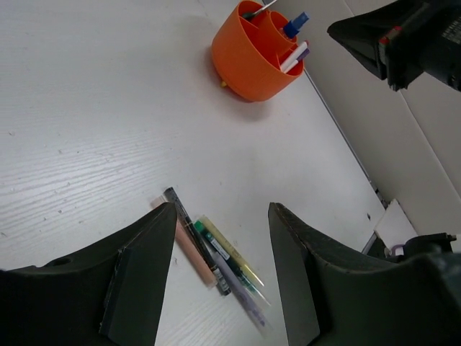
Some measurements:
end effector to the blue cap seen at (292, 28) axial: 14.4 inches
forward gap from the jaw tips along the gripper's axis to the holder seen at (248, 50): 12.6 inches
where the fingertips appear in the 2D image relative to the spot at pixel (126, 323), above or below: Above
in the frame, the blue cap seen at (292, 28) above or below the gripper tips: Above
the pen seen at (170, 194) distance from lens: 13.0 inches
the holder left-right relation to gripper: Right
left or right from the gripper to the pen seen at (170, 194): Left
